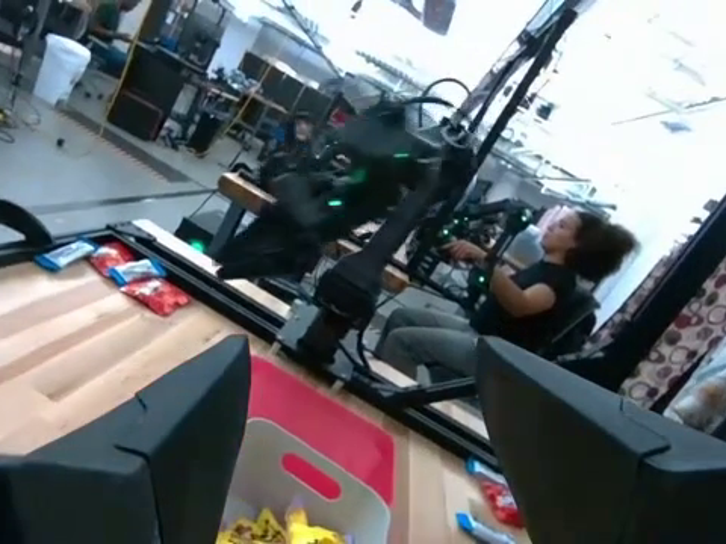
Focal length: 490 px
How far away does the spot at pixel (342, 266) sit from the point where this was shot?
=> 69.4 centimeters
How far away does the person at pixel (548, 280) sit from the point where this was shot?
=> 192.2 centimeters
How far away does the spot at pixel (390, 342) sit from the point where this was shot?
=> 224.4 centimeters
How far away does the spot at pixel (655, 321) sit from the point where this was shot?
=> 67.3 centimeters
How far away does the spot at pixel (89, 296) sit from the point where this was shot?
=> 58.0 centimeters
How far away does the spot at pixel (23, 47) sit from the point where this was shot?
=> 414.2 centimeters
